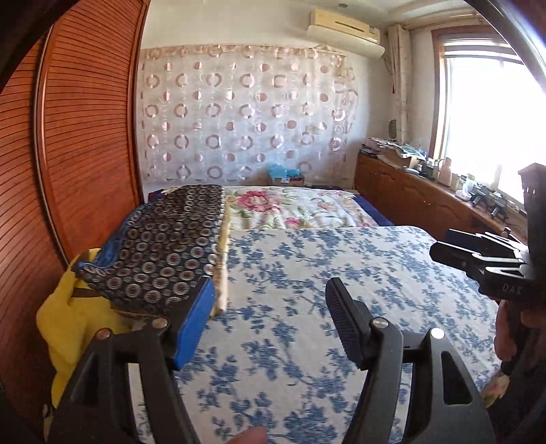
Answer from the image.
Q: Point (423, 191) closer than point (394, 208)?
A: yes
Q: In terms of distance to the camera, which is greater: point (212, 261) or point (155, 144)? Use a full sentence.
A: In this photo, of point (212, 261) and point (155, 144), the more distant one is point (155, 144).
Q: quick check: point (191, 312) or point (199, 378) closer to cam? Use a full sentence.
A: Of point (191, 312) and point (199, 378), the camera is closer to point (191, 312).
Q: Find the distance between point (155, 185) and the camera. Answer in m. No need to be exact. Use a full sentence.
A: The depth at point (155, 185) is 2.0 meters.
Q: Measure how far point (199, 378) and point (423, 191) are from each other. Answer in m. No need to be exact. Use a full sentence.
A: The actual distance between point (199, 378) and point (423, 191) is close to 1.7 meters.
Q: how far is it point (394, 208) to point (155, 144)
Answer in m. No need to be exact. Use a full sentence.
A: As the crow flies, point (394, 208) to point (155, 144) is 2.4 meters.
